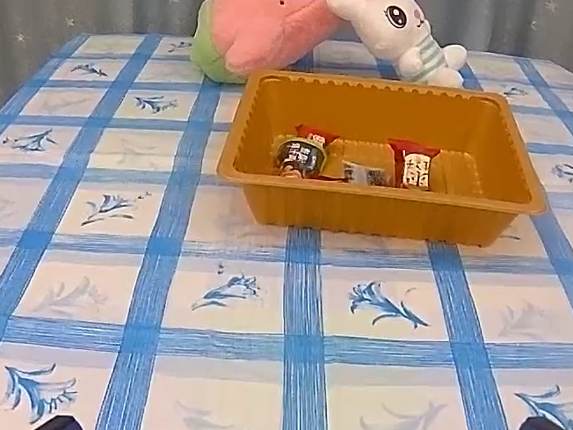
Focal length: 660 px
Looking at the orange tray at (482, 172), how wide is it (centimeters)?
About 27.5 cm.
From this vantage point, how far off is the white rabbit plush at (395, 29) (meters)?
About 0.742 m.
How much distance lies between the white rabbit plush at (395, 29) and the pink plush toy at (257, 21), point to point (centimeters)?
About 16.4 cm.
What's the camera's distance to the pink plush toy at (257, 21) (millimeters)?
About 751 mm.
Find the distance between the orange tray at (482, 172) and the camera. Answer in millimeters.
About 659 mm.
